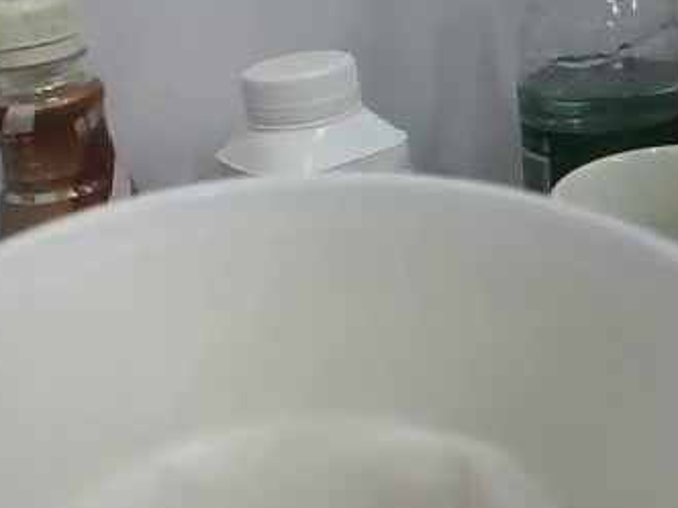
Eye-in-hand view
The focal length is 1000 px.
> depth check: the surface at (464, 103) beyond the surface at (241, 156)? Answer yes or no.
Yes.
> How far back from the surface at (578, 76) is the surface at (478, 15) along the optical axis, in cm? Roughly is fine. Number only.
9
> Depth reading at the surface at (180, 62), in cm? Roughly is fine. Number only.
40
> Range to the surface at (103, 23), in cm? Roughly is fine. Number only.
38
> how far is the surface at (478, 15) from the surface at (180, 62) in real life
(in cm) Roughly is fine. Number only.
14
> Is the surface at (21, 27) out past 40 centimeters from the camera? Answer yes or no.
No.
> Find the distance between the surface at (464, 103) and the surface at (241, 156). (in cm) Roughly is fine. Number only.
16
> How far apart are the surface at (21, 27) and the surface at (103, 23) in real space, point to point, in cm? Roughly is fine. Number only.
11
